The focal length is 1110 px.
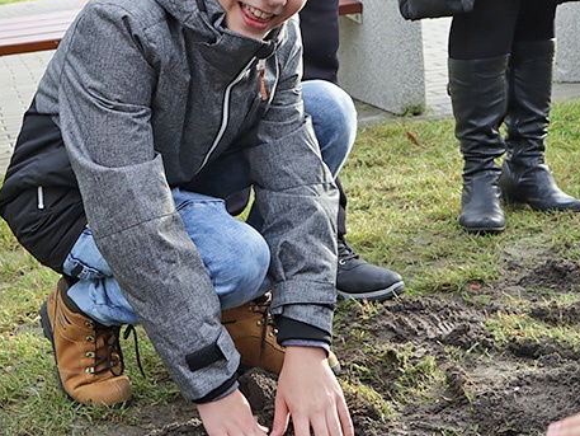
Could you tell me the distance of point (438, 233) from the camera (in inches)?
151

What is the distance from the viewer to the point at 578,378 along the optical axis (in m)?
2.57

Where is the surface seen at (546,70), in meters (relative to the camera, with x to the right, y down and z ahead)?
(0.90, -0.52, 4.00)

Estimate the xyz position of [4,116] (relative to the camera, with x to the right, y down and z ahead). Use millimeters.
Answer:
(-1710, -608, 6564)

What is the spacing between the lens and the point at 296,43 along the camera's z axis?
2671mm

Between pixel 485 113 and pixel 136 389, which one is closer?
pixel 136 389

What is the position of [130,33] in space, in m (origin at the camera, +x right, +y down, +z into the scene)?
(-0.33, -0.38, 2.30)

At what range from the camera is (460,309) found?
3084 millimetres

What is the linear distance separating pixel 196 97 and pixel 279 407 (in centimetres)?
69

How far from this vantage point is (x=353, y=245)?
3760mm

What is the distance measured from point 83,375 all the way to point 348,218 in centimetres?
163

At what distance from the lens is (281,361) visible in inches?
106

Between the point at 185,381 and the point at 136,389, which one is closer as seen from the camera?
the point at 185,381

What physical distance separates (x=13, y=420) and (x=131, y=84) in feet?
2.88

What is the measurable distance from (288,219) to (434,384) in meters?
0.52

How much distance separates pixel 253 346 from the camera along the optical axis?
107 inches

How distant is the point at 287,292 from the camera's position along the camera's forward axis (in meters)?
2.39

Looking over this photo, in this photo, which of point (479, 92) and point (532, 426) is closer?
point (532, 426)

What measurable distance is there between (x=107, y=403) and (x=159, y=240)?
58cm

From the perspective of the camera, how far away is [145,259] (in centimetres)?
223

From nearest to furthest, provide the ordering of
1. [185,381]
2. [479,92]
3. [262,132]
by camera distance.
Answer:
[185,381]
[262,132]
[479,92]

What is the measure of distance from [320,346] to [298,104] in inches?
25.2

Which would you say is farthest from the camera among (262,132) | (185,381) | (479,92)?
(479,92)
